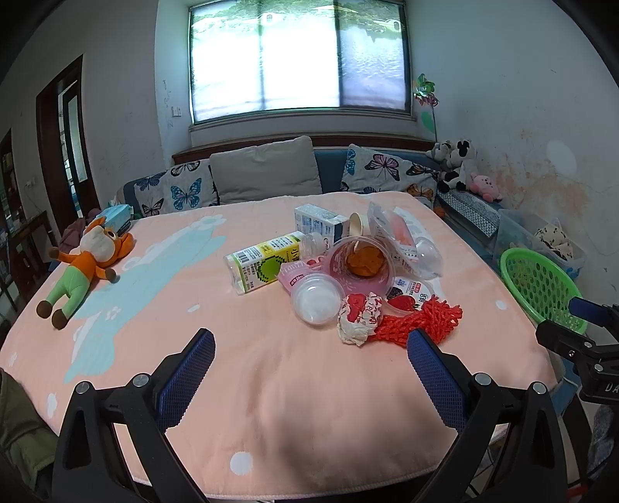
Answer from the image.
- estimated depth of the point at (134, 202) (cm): 125
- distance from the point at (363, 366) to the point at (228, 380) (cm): 15
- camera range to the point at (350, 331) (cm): 25
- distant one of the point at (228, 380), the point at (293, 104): point at (293, 104)
